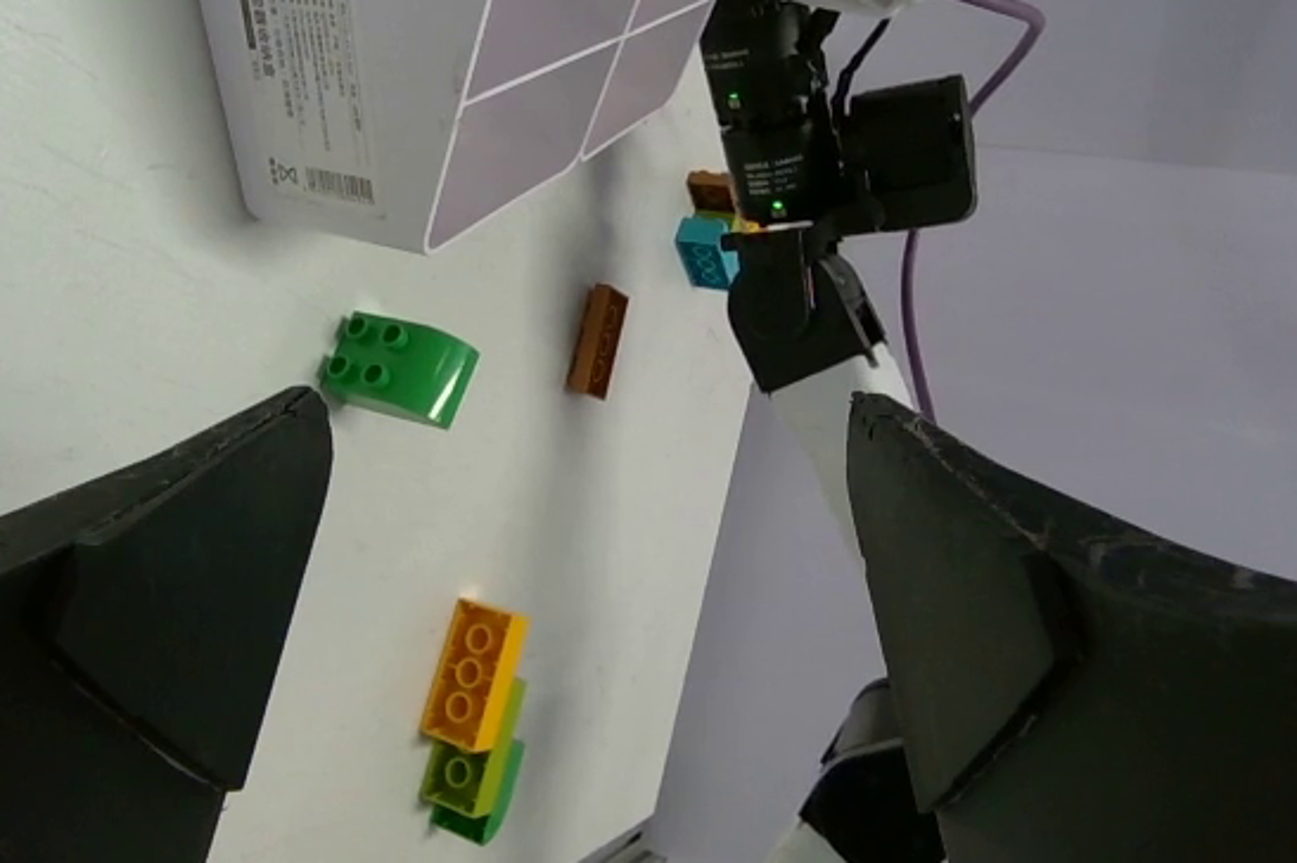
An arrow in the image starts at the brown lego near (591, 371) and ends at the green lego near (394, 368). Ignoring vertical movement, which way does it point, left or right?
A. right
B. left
B
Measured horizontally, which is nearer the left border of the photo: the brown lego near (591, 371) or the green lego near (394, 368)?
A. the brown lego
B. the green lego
B
